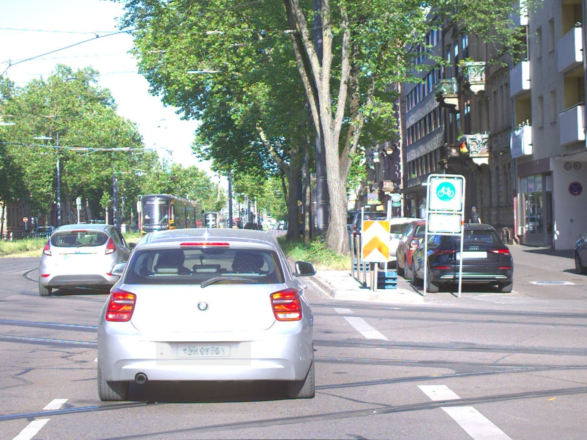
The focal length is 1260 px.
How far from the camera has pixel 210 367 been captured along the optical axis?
928cm

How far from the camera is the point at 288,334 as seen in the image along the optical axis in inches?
368

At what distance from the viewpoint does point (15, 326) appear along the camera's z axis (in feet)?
57.9

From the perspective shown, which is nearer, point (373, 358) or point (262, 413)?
point (262, 413)

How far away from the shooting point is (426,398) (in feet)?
34.4

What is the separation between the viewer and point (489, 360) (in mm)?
13137

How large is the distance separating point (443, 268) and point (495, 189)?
42601mm

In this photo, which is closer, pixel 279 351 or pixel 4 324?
pixel 279 351

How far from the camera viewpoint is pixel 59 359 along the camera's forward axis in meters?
13.5

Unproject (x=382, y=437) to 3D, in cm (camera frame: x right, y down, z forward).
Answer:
(60, 148, 859)

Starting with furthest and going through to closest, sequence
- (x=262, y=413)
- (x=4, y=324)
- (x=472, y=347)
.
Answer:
(x=4, y=324) → (x=472, y=347) → (x=262, y=413)

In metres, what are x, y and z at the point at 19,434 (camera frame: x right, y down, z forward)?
(-1.94, 1.51, 8.89)

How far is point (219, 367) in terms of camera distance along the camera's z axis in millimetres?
9283

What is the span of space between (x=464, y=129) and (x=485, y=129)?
819cm

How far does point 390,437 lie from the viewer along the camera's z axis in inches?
338

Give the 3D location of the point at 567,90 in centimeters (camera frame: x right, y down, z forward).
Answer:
(1088, -510, 5002)

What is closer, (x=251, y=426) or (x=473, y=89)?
(x=251, y=426)

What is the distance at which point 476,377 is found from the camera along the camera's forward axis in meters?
11.8

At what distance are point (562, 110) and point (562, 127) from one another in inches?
25.1

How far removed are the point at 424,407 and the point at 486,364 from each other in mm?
3095

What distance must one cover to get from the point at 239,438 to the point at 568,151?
1672 inches

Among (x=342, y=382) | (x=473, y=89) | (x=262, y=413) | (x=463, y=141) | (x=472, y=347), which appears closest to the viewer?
(x=262, y=413)

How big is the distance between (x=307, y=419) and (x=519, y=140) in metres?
50.9
